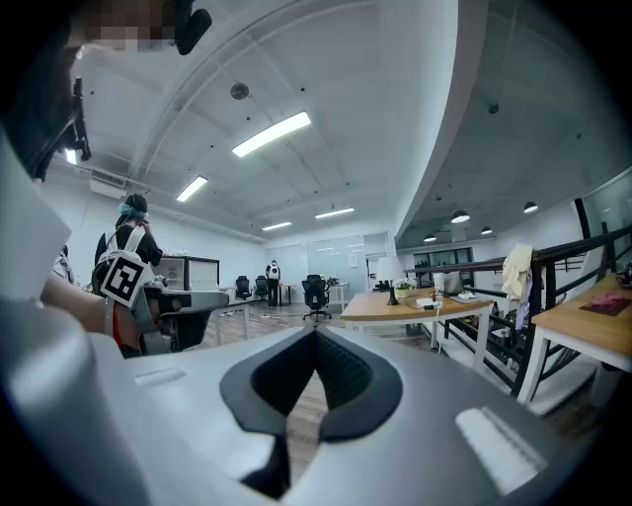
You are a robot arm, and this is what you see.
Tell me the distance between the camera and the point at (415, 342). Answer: Depth: 1.67m.
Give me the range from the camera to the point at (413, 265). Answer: The point at (413, 265) sits about 5.86m away.
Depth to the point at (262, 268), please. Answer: The depth is 6.57m.
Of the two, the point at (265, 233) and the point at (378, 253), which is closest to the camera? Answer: The point at (378, 253) is in front.
